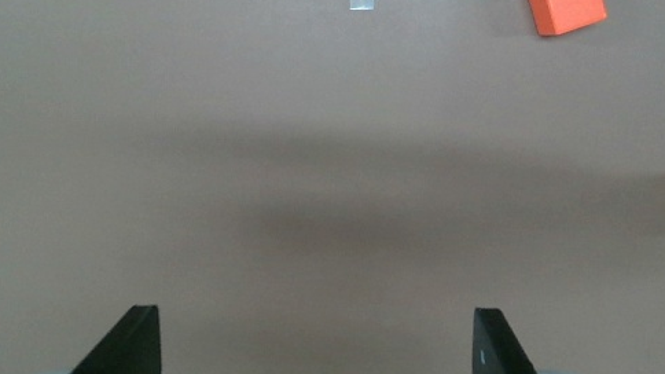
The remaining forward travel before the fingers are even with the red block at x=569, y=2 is 13 inches.
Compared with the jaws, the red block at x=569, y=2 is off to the right.
